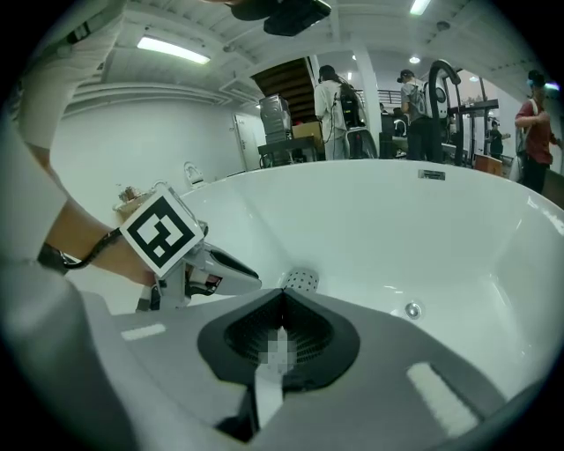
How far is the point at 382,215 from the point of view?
360 mm

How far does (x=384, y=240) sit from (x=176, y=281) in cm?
52.1

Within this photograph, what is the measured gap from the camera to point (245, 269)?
201mm

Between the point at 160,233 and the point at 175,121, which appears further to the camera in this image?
the point at 175,121

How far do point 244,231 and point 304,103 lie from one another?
13.974 feet

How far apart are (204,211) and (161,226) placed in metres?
0.30

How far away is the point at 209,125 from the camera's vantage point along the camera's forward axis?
2.75 m

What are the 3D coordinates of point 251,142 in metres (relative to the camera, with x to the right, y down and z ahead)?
(-1.150, -2.966, 4.387)

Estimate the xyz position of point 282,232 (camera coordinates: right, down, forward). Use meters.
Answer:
(-0.002, 0.037, 0.485)

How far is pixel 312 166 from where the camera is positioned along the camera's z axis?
386mm

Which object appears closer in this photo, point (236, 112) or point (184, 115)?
point (184, 115)

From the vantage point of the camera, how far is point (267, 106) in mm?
2287

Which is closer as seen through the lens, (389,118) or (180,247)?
(180,247)

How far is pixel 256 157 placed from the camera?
4.76 meters

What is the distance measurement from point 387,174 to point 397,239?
211 millimetres

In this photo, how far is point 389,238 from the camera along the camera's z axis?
0.37 metres

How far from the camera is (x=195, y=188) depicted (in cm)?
236.8

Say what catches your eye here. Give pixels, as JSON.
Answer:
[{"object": "mat", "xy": [300, 282]}]
